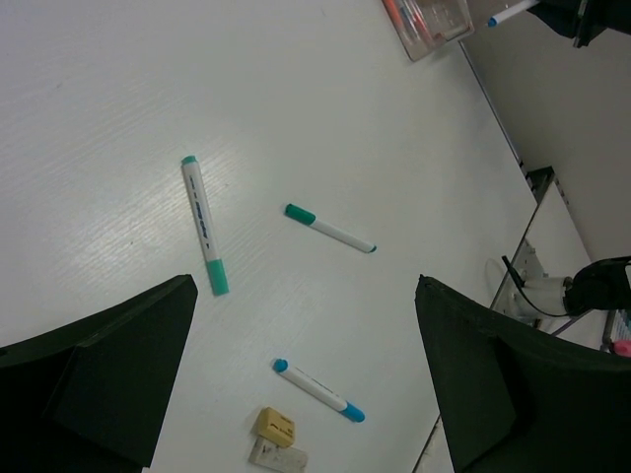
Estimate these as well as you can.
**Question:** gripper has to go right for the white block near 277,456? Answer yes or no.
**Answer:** no

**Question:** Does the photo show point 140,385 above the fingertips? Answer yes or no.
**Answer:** no

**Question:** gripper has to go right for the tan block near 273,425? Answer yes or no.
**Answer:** no

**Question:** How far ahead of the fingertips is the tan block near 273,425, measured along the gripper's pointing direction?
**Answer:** 0.8 cm

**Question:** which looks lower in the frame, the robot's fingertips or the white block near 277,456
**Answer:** the white block near 277,456

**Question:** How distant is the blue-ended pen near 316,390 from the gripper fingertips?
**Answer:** 26.4 cm

